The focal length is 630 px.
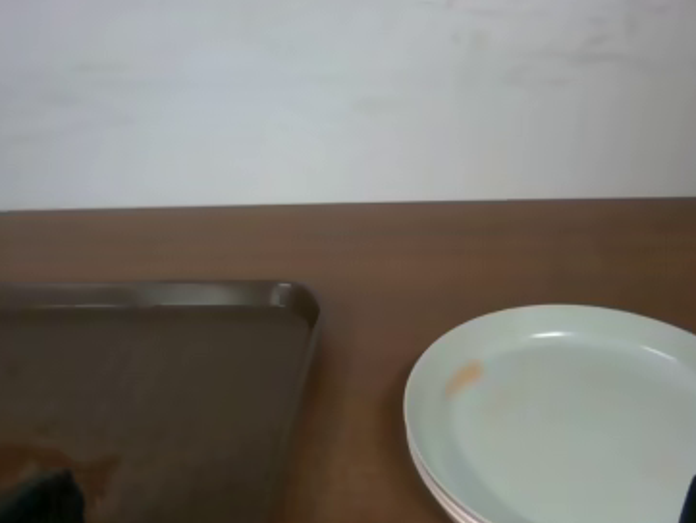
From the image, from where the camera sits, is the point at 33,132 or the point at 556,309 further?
the point at 33,132

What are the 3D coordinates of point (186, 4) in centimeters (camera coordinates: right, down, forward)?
(-14.2, -22.6, 56.1)

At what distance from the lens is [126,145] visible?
637mm

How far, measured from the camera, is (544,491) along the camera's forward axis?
0.291 meters

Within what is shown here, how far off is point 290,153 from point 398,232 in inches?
5.44

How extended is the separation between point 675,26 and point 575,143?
122 millimetres

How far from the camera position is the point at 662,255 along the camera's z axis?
0.481 m

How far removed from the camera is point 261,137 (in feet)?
1.999

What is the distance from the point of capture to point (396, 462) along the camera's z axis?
32.1cm

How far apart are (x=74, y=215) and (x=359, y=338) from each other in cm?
39.5

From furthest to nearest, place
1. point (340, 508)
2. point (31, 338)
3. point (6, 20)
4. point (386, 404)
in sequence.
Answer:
1. point (6, 20)
2. point (31, 338)
3. point (386, 404)
4. point (340, 508)

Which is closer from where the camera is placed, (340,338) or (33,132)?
(340,338)

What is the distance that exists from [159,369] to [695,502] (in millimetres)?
369

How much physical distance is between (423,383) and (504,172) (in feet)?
0.995

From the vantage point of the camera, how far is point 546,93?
1.786ft

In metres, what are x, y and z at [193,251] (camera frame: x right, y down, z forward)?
(-0.136, -0.008, 0.561)

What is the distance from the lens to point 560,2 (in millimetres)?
508

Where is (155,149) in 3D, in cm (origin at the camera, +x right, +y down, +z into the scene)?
(-19.1, -11.1, 63.4)

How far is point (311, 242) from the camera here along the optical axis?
0.559 metres

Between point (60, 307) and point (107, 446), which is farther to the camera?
point (60, 307)

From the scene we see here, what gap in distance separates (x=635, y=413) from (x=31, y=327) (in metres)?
0.418

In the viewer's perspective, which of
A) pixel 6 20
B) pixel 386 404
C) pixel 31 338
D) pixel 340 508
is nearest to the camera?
pixel 340 508

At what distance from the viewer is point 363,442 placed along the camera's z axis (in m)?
0.336
